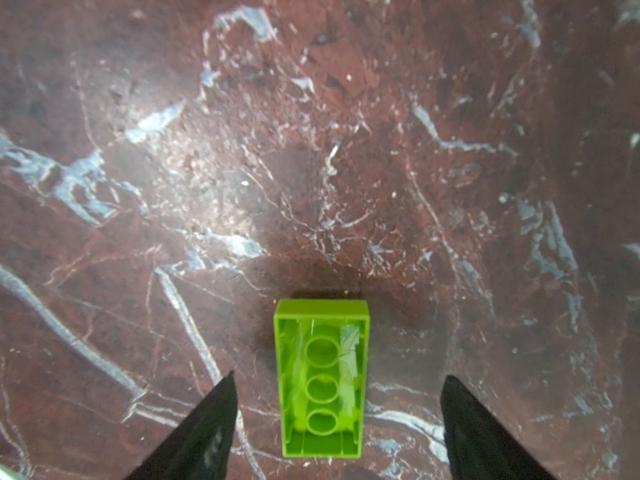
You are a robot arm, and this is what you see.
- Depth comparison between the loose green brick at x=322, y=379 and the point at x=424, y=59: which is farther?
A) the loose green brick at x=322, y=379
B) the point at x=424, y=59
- A) the loose green brick at x=322, y=379
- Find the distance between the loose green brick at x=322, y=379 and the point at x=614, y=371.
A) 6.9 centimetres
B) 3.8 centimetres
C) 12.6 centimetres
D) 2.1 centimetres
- C) 12.6 centimetres
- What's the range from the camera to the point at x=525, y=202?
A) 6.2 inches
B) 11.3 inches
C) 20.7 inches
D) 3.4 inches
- D) 3.4 inches
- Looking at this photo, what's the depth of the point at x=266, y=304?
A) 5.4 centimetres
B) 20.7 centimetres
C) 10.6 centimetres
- C) 10.6 centimetres
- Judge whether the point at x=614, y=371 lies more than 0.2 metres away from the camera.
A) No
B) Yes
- A) No
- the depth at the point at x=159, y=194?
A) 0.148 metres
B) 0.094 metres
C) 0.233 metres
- B) 0.094 metres
